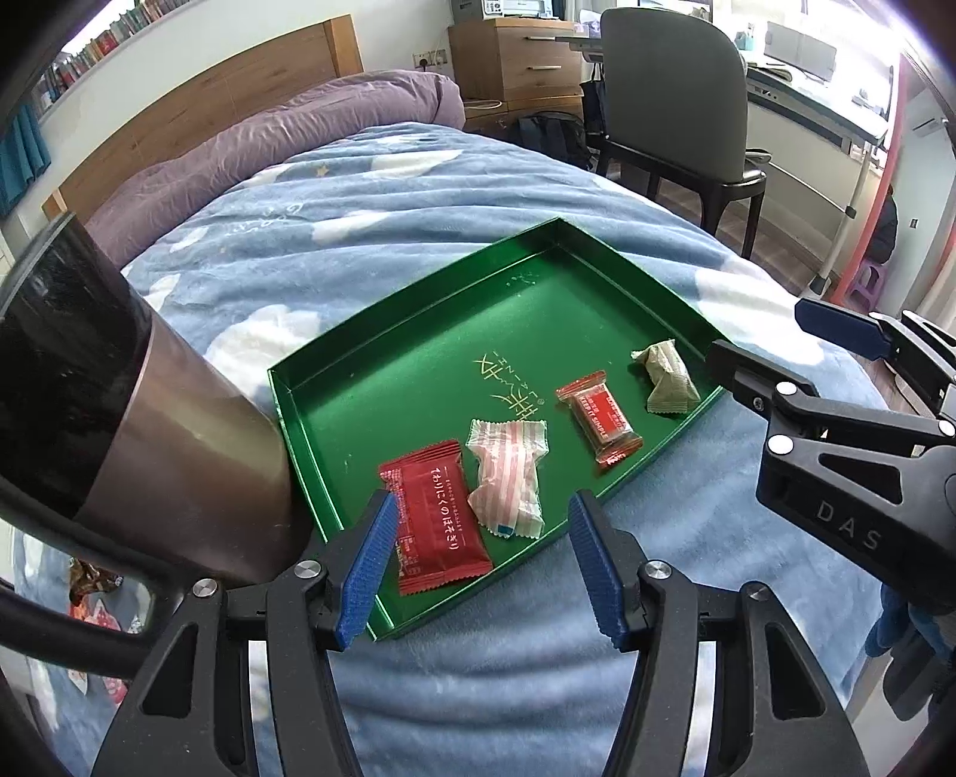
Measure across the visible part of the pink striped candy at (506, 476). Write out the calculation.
Physical span ≈ 7.0 cm
Opposite edges: (505, 538), (508, 421)
Span in the image = √((508 − 505)² + (538 − 421)²) = 117 px
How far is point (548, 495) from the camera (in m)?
0.213
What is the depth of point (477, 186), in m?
0.437
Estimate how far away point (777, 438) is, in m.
0.073
